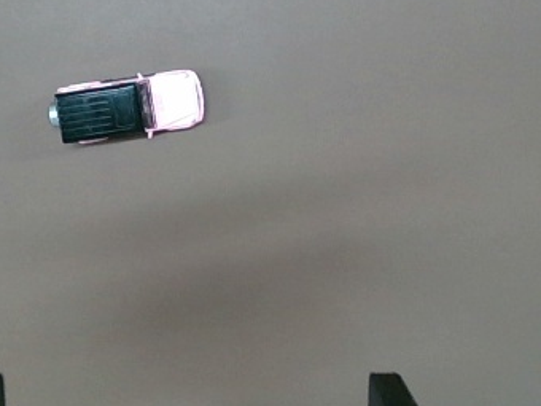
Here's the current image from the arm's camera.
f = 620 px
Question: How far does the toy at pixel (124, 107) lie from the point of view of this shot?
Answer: 50.9cm.

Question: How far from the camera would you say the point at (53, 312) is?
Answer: 58.4cm.

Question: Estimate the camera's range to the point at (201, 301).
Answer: 59.3cm.

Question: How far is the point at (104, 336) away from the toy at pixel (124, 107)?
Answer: 22.8cm.

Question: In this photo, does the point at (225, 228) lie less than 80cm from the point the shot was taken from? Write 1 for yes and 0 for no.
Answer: 1

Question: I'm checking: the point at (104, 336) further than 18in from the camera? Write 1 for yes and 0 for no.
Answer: 1

